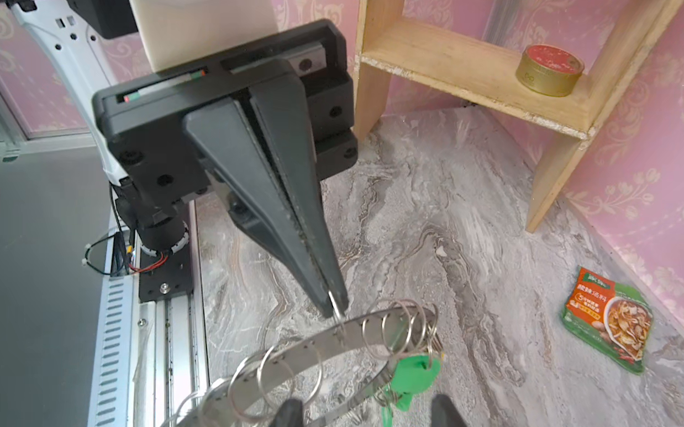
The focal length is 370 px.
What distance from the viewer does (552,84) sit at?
0.58m

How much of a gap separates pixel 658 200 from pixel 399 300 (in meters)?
0.48

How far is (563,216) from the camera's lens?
723 mm

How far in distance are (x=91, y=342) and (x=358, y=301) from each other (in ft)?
1.17

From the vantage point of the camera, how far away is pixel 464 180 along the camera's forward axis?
76.7 centimetres

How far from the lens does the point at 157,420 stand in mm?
456

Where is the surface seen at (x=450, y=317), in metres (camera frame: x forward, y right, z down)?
(0.564, 0.167, 0.149)

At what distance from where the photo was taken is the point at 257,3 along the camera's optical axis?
5.70 inches

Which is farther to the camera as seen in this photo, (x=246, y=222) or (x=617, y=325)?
(x=617, y=325)

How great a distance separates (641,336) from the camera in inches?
21.62

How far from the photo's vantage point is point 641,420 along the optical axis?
48.5 centimetres

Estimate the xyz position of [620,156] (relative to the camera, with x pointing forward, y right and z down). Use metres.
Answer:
(0.654, 0.515, -0.098)

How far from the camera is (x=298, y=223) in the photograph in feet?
0.43

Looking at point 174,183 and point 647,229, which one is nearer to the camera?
point 174,183

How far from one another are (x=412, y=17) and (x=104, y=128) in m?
0.73

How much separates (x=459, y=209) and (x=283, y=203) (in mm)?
634

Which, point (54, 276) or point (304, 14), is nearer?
point (54, 276)
